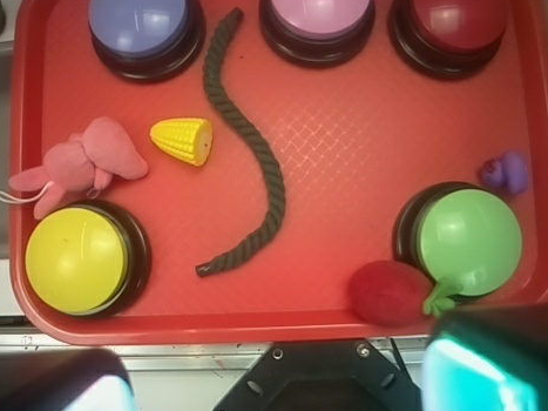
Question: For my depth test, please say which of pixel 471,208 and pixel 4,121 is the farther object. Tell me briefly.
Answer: Farther: pixel 4,121

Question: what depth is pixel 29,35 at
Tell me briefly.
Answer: Around 0.29 metres.

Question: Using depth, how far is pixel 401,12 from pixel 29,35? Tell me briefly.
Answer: It's about 0.28 metres.

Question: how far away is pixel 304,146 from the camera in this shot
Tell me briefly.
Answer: I'd say 0.29 metres.

